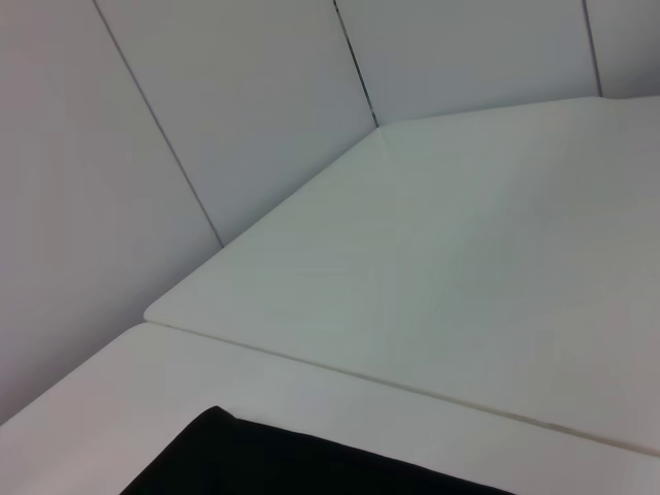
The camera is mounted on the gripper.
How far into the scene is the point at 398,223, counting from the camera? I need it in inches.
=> 31.1 in.
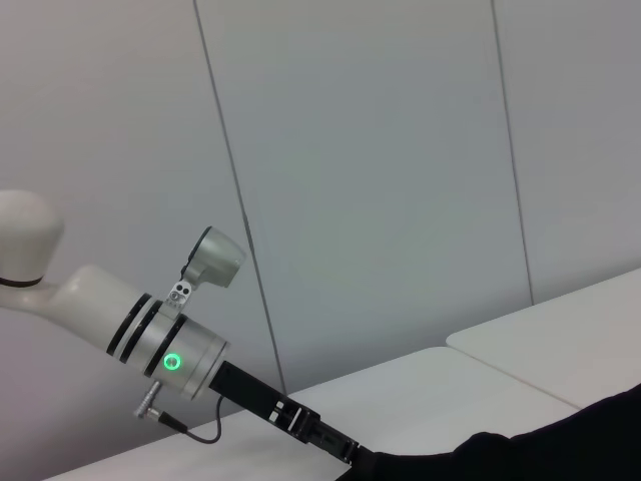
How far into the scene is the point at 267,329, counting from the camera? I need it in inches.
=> 32.2 in.
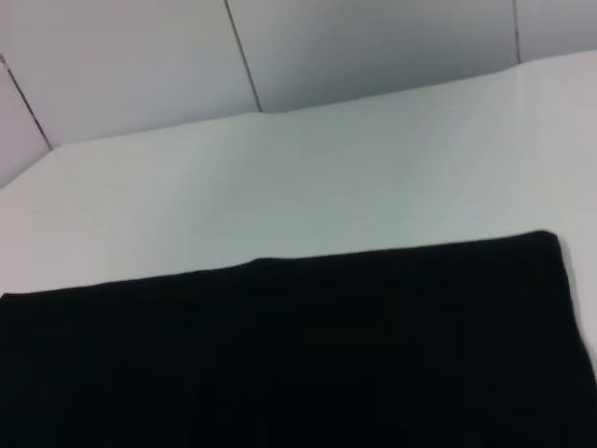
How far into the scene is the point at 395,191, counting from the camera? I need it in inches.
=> 22.3 in.
